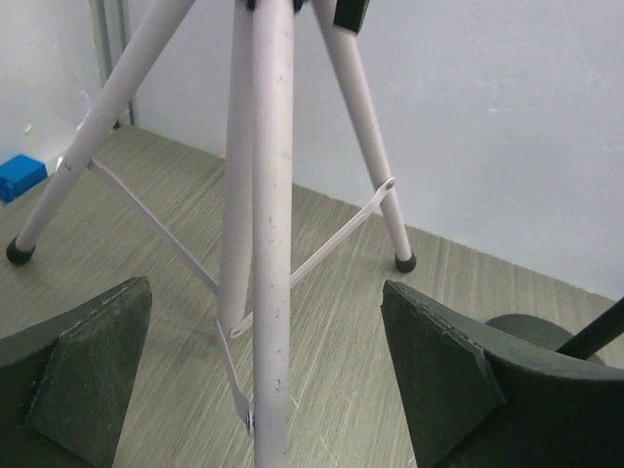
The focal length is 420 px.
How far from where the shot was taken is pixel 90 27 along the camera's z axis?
0.44 m

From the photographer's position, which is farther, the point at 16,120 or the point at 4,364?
the point at 16,120

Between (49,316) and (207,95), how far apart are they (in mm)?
302

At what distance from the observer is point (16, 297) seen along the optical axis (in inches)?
12.25

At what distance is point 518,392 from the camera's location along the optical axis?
6.9 cm

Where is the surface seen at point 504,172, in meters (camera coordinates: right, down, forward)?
(0.194, -0.062, 0.447)

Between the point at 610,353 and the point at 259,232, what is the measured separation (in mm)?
393

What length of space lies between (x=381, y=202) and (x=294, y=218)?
167mm

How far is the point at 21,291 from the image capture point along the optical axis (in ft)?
1.04

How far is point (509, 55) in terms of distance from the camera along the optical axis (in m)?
0.39

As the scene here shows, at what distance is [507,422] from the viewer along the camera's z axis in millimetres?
72

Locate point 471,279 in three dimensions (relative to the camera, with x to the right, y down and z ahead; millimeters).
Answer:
(154, 45, 427)

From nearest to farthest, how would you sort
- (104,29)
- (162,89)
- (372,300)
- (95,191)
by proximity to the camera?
(372,300), (95,191), (104,29), (162,89)

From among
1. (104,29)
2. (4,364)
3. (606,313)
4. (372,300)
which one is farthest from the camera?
(104,29)

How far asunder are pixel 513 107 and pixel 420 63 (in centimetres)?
9.5

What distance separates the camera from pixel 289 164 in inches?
5.40

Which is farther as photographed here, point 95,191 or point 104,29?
point 104,29

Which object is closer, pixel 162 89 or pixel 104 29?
pixel 104 29

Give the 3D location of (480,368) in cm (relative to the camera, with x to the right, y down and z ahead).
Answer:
(3.1, 2.5, 8.0)

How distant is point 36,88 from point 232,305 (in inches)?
12.94

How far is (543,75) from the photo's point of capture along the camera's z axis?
387 mm

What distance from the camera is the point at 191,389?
291 millimetres

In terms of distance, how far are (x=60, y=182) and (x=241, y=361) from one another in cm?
18.0
